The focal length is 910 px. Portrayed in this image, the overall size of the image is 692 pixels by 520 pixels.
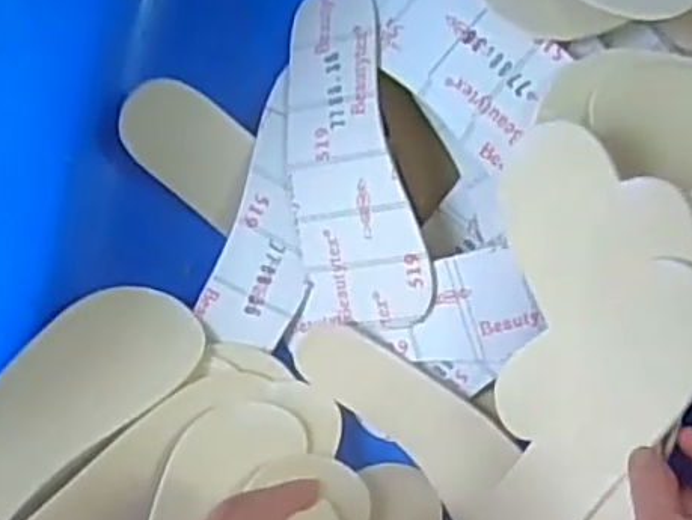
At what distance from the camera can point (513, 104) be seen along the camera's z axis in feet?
1.745

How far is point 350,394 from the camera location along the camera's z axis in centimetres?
60.5

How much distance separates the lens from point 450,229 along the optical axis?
57.5 cm

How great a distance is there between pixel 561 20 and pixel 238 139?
0.677ft

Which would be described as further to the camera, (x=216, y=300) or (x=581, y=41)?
(x=216, y=300)

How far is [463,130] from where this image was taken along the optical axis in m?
0.543

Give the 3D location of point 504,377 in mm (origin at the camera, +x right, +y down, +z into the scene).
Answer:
(99, 73, 558)

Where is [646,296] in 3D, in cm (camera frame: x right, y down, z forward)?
(15.6, 1.9, 46.8)

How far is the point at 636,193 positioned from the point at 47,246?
34.9cm

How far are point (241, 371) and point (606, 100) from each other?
0.279m

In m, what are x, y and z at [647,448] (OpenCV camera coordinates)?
(0.154, 0.096, 0.452)

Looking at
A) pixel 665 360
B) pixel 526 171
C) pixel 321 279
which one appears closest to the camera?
pixel 665 360

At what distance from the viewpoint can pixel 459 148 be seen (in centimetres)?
56.0

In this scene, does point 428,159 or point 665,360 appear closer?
point 665,360

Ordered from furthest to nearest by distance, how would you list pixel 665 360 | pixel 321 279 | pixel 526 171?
pixel 321 279
pixel 526 171
pixel 665 360

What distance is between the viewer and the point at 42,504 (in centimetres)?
50.2

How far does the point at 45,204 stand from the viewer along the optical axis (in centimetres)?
55.7

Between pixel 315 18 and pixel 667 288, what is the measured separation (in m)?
0.280

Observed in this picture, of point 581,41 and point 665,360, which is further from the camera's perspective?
point 581,41

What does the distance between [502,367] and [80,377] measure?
25.6 centimetres

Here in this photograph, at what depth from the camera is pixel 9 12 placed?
1.622ft

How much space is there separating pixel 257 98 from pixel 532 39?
17.4 cm

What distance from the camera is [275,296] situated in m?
0.585
